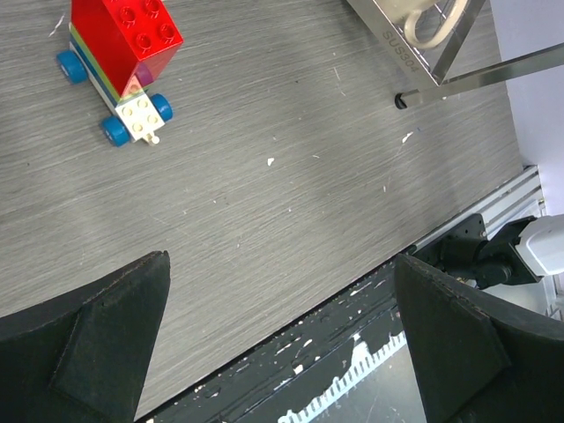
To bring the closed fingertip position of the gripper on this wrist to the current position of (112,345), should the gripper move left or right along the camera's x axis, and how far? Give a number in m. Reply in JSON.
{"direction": "left", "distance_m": 0.044}

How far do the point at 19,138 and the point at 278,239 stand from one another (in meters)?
0.275

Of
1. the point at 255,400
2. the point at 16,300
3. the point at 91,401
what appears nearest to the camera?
the point at 91,401

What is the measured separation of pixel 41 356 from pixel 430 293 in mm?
97

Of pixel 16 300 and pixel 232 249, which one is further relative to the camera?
pixel 232 249

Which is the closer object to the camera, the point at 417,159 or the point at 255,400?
the point at 255,400

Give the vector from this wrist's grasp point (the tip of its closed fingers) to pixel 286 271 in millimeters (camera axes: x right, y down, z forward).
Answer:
(6, 55, 315)

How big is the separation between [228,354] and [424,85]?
0.410m

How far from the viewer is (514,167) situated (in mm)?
706

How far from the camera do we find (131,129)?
34.7cm

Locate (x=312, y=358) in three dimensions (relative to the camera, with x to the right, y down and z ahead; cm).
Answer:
(3.9, 18.7, 48.3)

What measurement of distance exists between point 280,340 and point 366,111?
0.322 metres

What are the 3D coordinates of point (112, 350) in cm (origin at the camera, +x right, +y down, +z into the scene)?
(-4.5, 3.7, 10.1)

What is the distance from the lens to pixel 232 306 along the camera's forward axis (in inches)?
16.94

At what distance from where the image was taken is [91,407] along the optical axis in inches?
3.55

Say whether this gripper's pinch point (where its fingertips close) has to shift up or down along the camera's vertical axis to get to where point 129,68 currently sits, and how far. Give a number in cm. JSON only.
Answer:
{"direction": "up", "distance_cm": 11.1}

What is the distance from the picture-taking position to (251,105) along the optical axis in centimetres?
43.6

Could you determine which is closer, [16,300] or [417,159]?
[16,300]

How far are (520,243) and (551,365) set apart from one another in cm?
46.4

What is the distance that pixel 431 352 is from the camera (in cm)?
11.0

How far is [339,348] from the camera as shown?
0.504 m

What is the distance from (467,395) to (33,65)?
0.396 meters

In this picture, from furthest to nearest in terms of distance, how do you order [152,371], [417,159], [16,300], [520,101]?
[520,101] → [417,159] → [152,371] → [16,300]

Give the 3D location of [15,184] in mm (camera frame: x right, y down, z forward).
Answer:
(-229, -23, 328)

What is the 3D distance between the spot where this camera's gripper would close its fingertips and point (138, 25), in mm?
170

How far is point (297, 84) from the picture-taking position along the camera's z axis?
0.466m

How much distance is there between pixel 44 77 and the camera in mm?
337
